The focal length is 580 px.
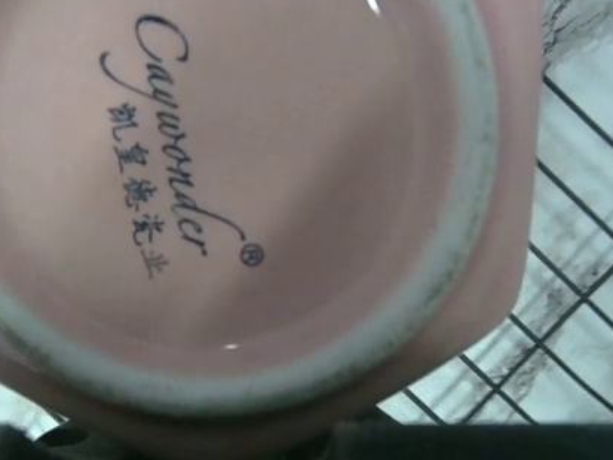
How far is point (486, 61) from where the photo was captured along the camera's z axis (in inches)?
2.68

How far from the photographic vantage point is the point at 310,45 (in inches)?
2.66

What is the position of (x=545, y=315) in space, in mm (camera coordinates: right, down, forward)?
(106, 38, 265)

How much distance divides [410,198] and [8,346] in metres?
0.049

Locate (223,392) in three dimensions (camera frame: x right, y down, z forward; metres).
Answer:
(-0.009, 0.018, 0.065)

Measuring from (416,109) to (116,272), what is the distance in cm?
3.9

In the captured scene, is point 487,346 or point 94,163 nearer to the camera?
point 94,163

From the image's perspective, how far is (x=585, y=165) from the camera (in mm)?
267

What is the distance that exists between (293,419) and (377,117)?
3.7 cm

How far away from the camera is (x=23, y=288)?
0.063 metres

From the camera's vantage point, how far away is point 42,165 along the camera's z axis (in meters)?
0.065

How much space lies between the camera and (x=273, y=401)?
0.066 metres

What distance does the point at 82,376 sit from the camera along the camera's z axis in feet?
0.205

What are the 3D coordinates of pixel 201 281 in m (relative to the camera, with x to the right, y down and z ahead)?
(-0.012, 0.006, 0.067)

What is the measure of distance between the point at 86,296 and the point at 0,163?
0.059 feet

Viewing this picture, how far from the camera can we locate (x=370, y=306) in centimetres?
6.8

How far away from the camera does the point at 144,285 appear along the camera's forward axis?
0.066m

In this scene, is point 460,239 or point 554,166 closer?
point 460,239

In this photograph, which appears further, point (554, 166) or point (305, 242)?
point (554, 166)

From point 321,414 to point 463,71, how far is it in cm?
4.3

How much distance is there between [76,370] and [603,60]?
27.4 centimetres
